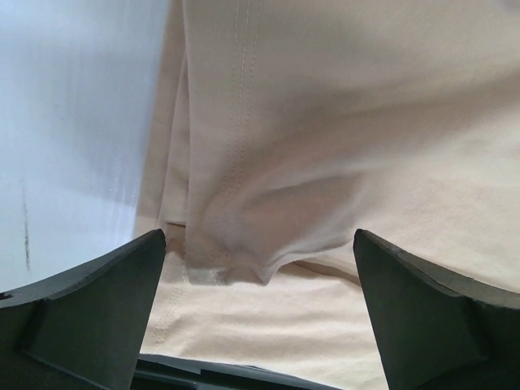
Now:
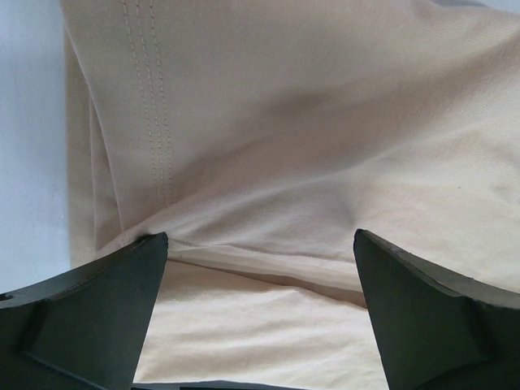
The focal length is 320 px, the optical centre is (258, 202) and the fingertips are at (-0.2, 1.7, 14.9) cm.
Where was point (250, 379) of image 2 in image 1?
[283, 368]
